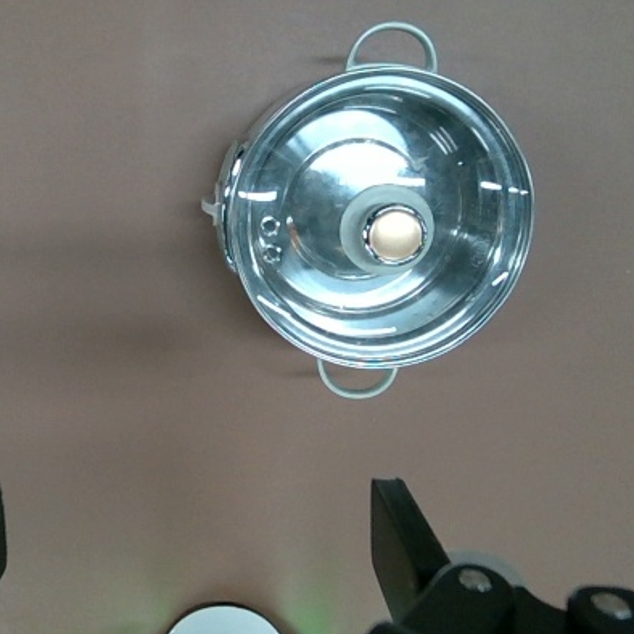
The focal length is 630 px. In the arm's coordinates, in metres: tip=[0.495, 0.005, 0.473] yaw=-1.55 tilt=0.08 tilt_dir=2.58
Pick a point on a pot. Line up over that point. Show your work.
Pot: pixel (370, 209)
Where the gripper would land: (230, 257)
Offset right in the picture: about 0.105 m
Offset up in the picture: about 0.045 m
Picture right, in the arm's axes = (cos(yaw), sin(yaw)) = (cos(-1.55), sin(-1.55)) = (0.021, -1.000)
Picture up, in the arm's axes = (-sin(yaw), cos(yaw)) = (1.000, 0.021)
Move = offset right * picture right + offset up * picture up = 0.105 * (0.021, -1.000) + 0.045 * (1.000, 0.021) = (0.047, -0.104) m
New position = tip + move = (0.495, 0.005) + (0.047, -0.104) = (0.542, -0.099) m
Distance to move = sqrt(0.047^2 + (-0.104)^2) = 0.114 m
Lined up before moving (within 0.02 m)? 0.114 >= 0.02, so no
